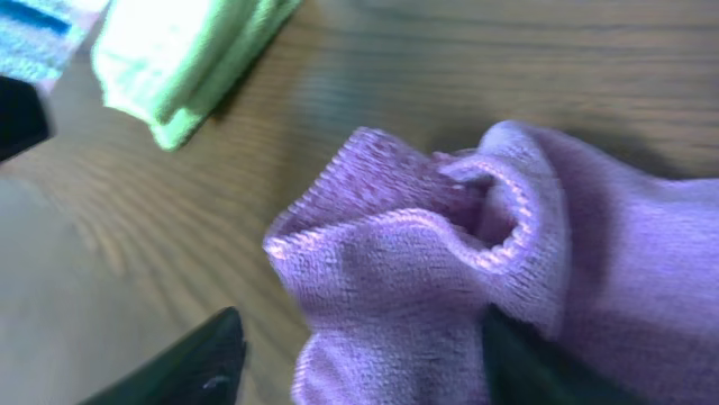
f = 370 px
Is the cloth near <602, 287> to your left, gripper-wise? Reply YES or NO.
NO.
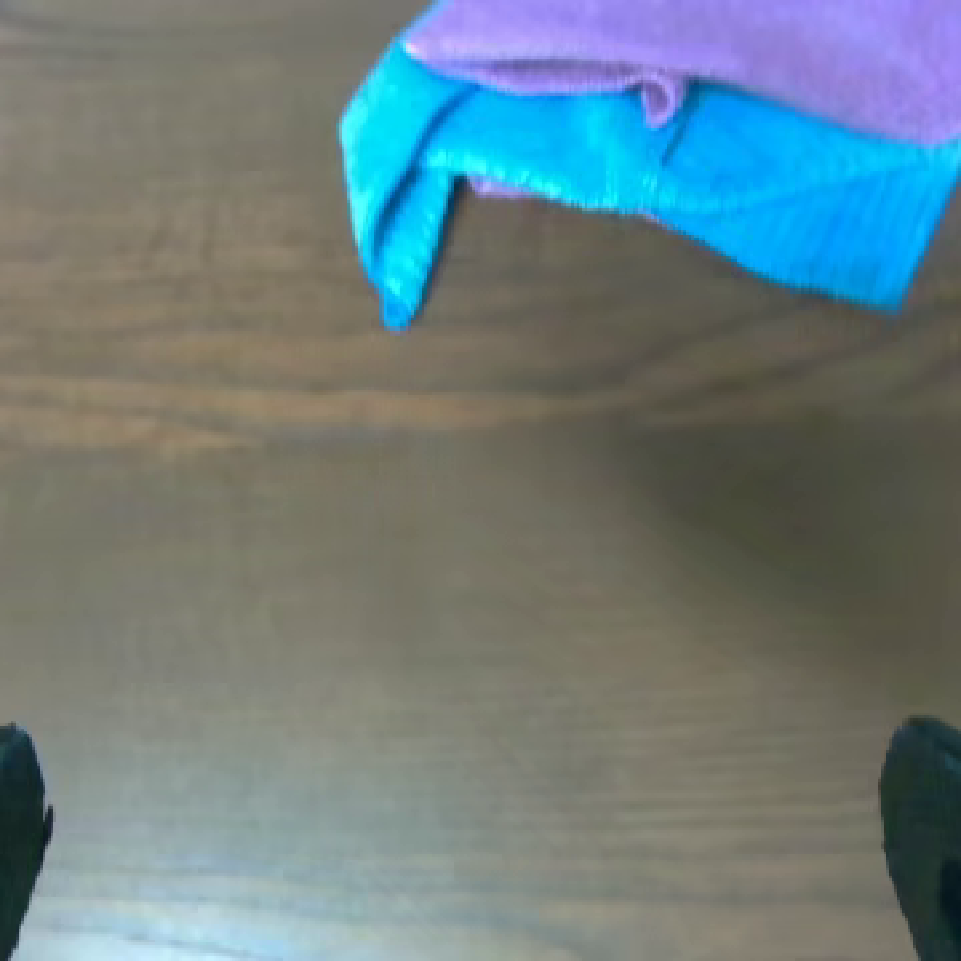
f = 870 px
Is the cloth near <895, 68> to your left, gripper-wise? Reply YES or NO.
NO.
